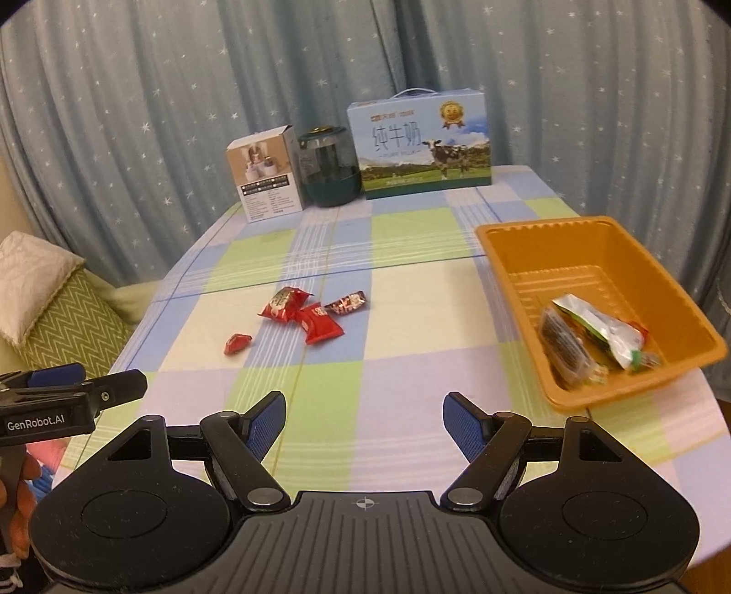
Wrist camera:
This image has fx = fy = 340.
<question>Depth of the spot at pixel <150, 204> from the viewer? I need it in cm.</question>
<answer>94.7 cm</answer>
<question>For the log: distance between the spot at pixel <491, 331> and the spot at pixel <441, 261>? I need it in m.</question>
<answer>0.152 m</answer>
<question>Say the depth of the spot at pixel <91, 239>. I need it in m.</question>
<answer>1.010 m</answer>
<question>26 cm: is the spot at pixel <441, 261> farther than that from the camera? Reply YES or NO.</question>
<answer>YES</answer>
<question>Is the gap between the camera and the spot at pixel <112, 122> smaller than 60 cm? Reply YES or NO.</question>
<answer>NO</answer>
